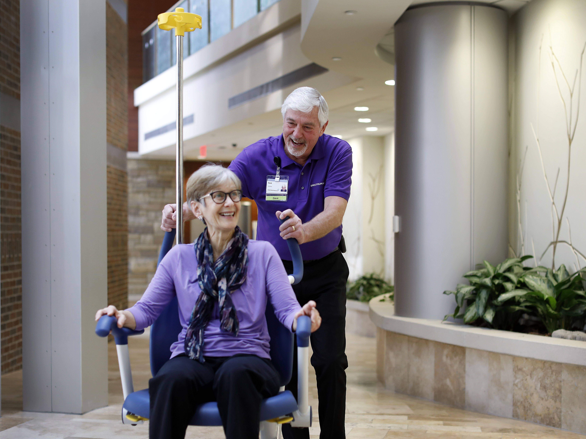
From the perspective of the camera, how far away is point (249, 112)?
8.30m

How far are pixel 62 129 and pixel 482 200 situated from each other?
115 inches

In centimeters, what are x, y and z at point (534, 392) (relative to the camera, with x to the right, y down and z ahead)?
(146, 105, 355)

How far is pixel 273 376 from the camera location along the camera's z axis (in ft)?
6.01

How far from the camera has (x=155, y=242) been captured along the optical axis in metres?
12.9

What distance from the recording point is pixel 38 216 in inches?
145

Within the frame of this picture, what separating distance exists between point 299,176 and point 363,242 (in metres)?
7.60

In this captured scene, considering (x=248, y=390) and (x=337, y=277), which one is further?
(x=337, y=277)

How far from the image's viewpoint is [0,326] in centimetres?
365

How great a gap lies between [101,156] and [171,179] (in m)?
9.48

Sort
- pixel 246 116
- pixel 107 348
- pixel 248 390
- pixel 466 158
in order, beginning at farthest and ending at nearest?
pixel 246 116 → pixel 107 348 → pixel 466 158 → pixel 248 390

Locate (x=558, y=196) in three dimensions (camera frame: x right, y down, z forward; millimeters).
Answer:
(1865, -161, 4120)

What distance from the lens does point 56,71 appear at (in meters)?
3.66

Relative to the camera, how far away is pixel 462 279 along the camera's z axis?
4316mm

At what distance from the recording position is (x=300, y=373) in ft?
5.95

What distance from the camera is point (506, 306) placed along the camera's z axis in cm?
392

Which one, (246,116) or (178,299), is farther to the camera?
(246,116)

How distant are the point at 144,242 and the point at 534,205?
9.93 meters

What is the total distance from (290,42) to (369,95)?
119 cm

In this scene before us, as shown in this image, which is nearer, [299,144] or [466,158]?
[299,144]

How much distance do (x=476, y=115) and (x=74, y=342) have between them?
3.16 m

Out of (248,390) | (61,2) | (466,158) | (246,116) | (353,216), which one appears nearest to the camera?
(248,390)

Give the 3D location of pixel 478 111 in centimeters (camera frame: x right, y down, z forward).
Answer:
(136, -80, 433)
